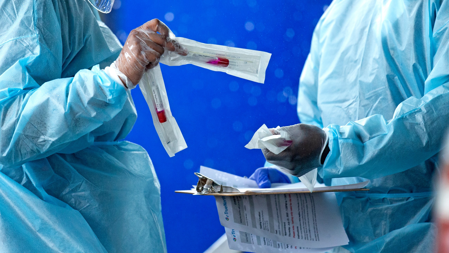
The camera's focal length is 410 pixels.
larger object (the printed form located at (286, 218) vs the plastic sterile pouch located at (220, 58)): the printed form
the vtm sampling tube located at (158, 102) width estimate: 0.016m
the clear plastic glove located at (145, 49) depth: 0.729m
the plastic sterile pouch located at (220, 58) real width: 0.046m
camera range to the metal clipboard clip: 0.795m
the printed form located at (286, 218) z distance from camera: 0.844m
